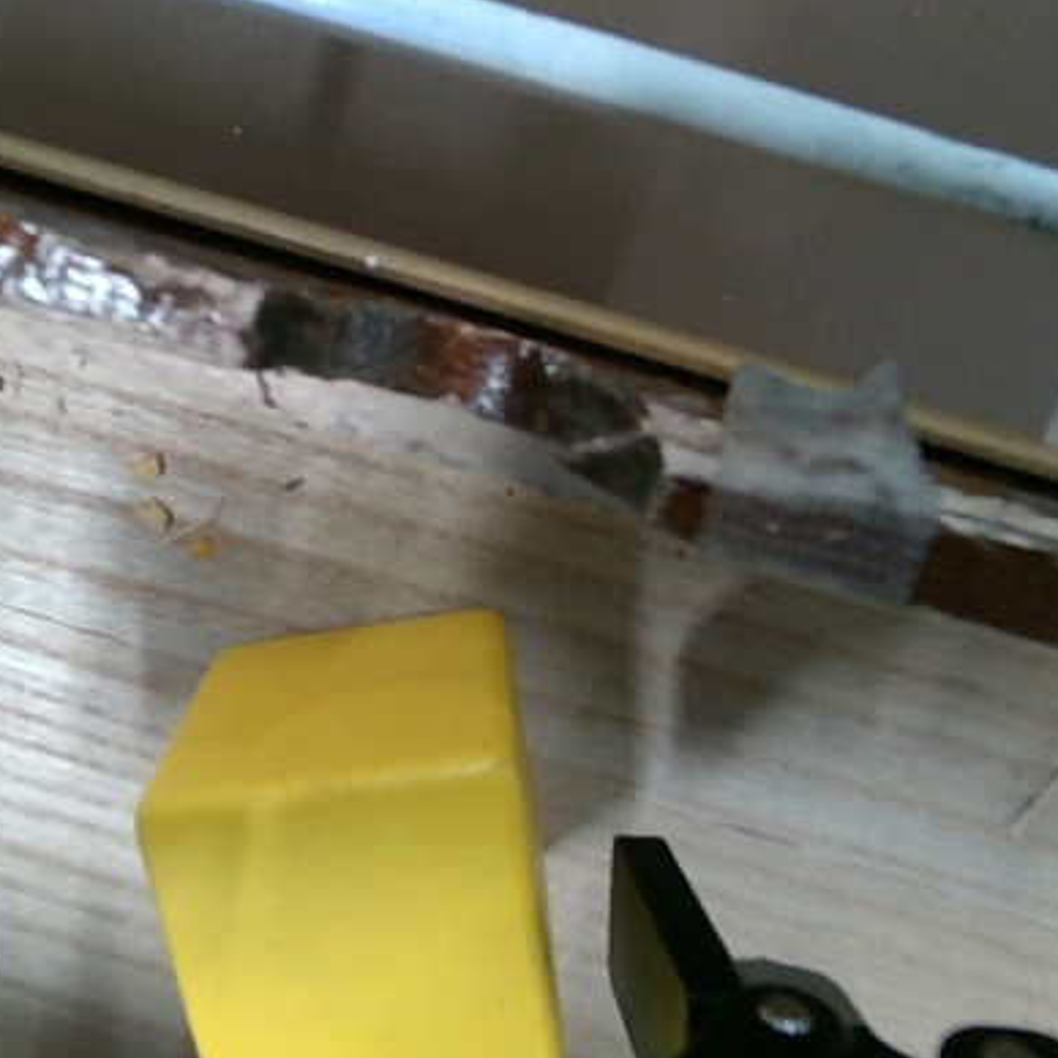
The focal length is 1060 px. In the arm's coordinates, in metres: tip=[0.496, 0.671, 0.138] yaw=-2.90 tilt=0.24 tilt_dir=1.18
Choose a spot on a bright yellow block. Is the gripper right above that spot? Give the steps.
Bright yellow block: pixel (361, 854)
Going straight down, the gripper lands at: (310, 862)
Offset right in the image ≈ 0.013 m
Offset up in the image ≈ 0.023 m
Image right, in the arm's axes = (cos(yaw), sin(yaw)) = (cos(-2.90), sin(-2.90)) = (-0.971, -0.239)
Image up, in the arm's axes = (-sin(yaw), cos(yaw)) = (0.239, -0.971)
Move = offset right × image right + offset up × image up = 0.013 × (-0.971, -0.239) + 0.023 × (0.239, -0.971) = (-0.007, -0.025) m
Goal = tip + move = (0.496, 0.671) + (-0.007, -0.025) = (0.489, 0.646) m
Length of the move = √((-0.007)² + (-0.025)²) = 0.026 m
Lined up (within 0.02 m)? 0.026 ≥ 0.02, so no
